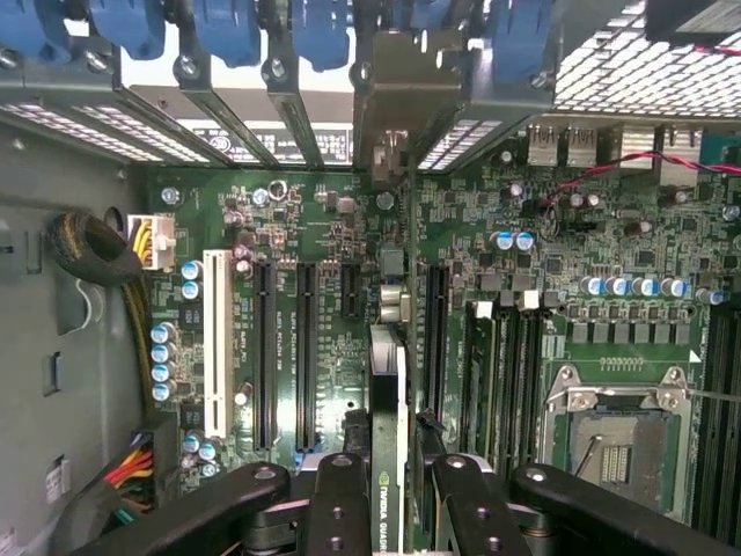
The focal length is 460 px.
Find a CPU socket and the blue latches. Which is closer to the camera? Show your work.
CPU socket: at (614, 446), depth ≈ 22.9 cm
Blue latches: at (320, 28), depth ≈ 9.3 cm
Depths: 9.3 < 22.9
Closer: blue latches
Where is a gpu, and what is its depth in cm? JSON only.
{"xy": [388, 405], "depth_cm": 12.8}
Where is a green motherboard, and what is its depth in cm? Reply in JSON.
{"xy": [337, 231], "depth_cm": 21.7}
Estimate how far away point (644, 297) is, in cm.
22.4
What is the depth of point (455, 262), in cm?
21.9
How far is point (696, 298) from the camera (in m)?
0.225
